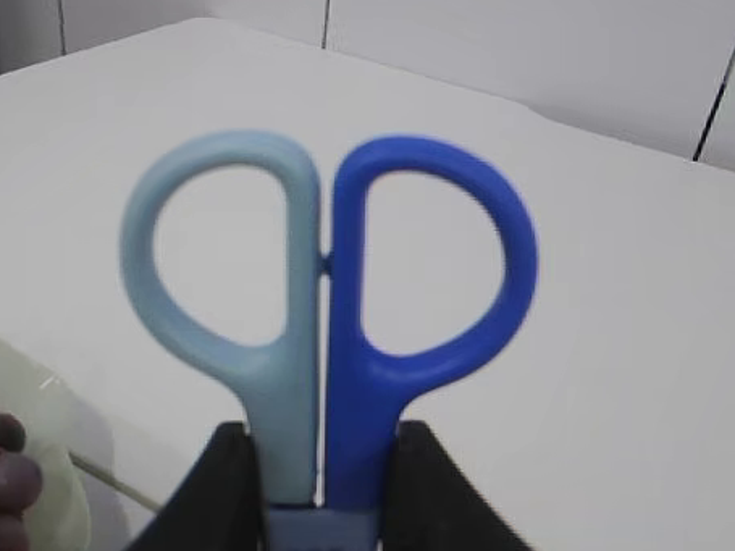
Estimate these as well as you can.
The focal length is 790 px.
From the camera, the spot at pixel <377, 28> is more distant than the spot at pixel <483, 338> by 28.5 inches.
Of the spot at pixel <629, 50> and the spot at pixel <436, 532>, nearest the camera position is the spot at pixel <436, 532>.
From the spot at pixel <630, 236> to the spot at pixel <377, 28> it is 15.1 inches.
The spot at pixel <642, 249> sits 22.5 inches from the camera.
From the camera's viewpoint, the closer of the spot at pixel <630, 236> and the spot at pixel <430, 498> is the spot at pixel <430, 498>.
